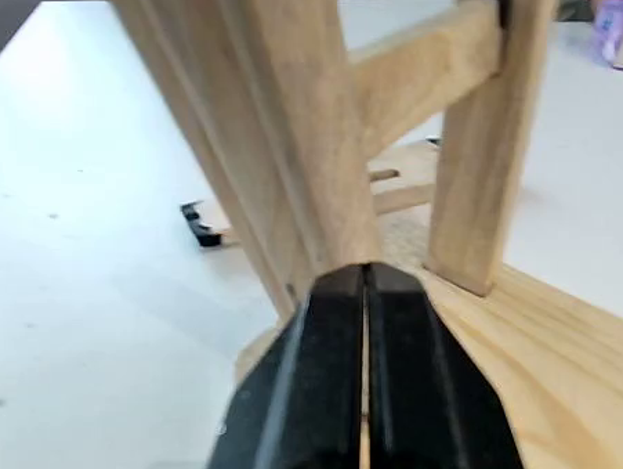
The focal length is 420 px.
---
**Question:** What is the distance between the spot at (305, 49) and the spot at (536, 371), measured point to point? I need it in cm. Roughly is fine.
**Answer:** Approximately 17 cm.

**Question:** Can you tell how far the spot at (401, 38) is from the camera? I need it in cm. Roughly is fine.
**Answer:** Approximately 12 cm.

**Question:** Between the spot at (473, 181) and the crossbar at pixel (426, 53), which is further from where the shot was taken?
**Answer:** The spot at (473, 181).

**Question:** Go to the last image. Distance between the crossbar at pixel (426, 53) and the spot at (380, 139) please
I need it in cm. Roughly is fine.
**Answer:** Approximately 3 cm.

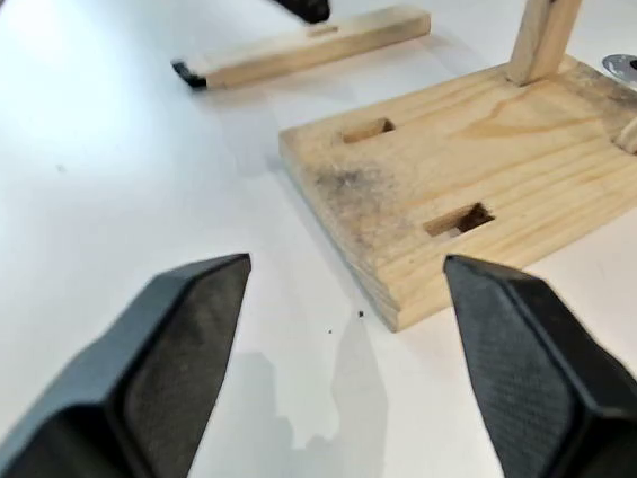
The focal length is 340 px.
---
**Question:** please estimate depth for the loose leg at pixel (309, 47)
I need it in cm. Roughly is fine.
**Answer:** Approximately 30 cm.

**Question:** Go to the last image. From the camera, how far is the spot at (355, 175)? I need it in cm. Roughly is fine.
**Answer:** Approximately 19 cm.

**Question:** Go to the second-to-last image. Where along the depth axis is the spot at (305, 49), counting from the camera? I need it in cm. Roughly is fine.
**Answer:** Approximately 9 cm.

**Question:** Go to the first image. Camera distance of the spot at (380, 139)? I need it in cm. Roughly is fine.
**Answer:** Approximately 12 cm.

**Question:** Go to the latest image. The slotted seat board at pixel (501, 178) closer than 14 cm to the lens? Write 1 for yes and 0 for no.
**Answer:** 0

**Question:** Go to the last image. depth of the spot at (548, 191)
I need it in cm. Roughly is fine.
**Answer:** Approximately 17 cm.

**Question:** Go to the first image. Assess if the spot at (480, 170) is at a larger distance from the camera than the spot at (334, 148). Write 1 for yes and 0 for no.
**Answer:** 1

